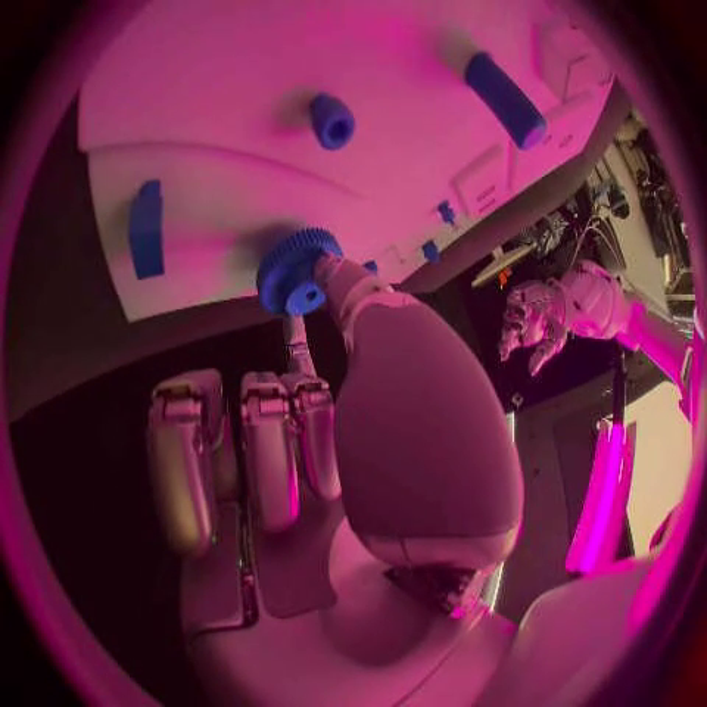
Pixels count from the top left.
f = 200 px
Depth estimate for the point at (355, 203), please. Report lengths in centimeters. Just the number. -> 12
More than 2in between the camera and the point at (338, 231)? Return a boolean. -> True
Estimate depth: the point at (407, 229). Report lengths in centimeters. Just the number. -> 19
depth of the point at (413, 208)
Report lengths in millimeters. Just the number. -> 153
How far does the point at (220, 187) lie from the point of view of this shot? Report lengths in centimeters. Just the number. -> 7
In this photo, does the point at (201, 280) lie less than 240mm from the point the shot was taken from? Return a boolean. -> True
